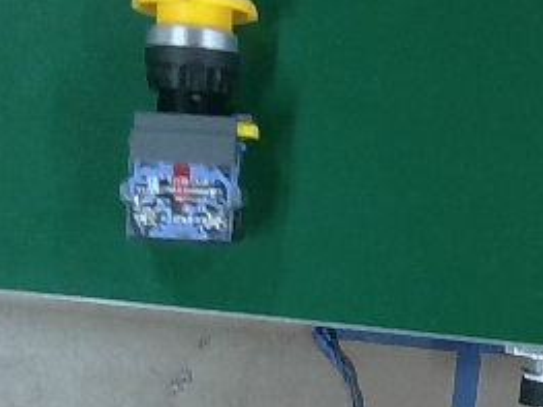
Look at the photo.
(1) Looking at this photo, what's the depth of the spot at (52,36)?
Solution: 13.1 inches.
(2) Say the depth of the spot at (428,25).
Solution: Depth: 12.8 inches.
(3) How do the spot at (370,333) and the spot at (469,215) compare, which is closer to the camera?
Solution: The spot at (469,215) is in front.
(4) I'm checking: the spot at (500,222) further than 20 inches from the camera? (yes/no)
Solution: no
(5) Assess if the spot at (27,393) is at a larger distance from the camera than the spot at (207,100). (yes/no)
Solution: yes
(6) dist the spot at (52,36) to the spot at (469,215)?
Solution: It's about 6.0 inches.
